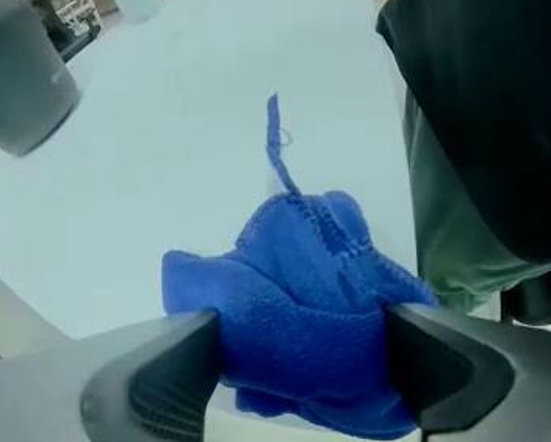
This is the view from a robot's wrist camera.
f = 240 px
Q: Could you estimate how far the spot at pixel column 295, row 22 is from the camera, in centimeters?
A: around 26.7 centimeters
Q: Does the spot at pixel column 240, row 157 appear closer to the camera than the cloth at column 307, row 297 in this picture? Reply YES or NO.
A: NO
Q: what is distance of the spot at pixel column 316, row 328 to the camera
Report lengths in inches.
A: around 3.8 inches
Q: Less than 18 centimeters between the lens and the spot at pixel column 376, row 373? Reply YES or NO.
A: YES
